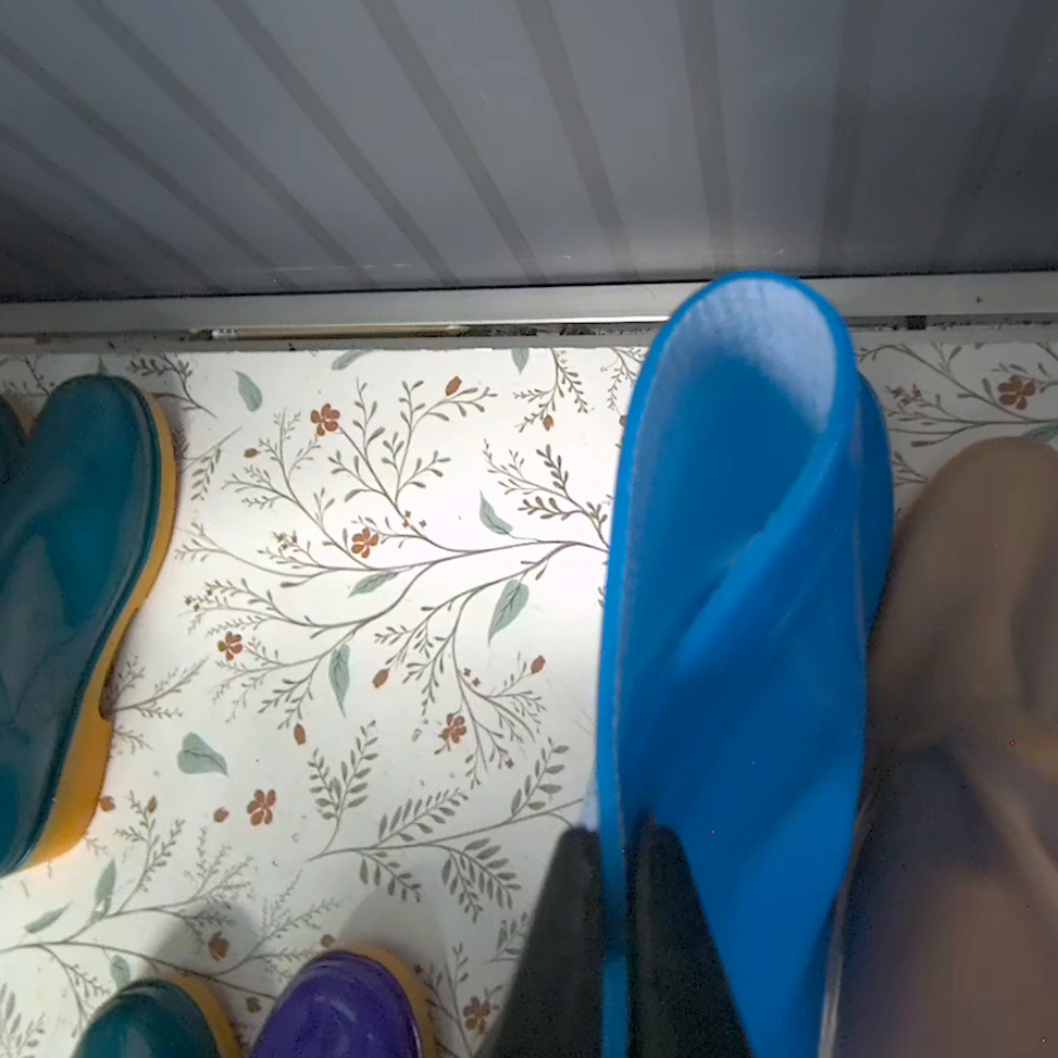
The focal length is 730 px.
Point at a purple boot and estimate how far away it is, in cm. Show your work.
Location: (345, 1049)
Edges: (260, 1034), (432, 1034)
Span in the image = 432 − 260 = 172 px
Actual span ≈ 7.0 cm
Distance from the camera = focal length × actual span / span in the image = 730 × 7.0 / 172 = 29.7 cm
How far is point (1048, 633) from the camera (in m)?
0.27
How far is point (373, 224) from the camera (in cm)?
39.7
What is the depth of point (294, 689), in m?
0.38
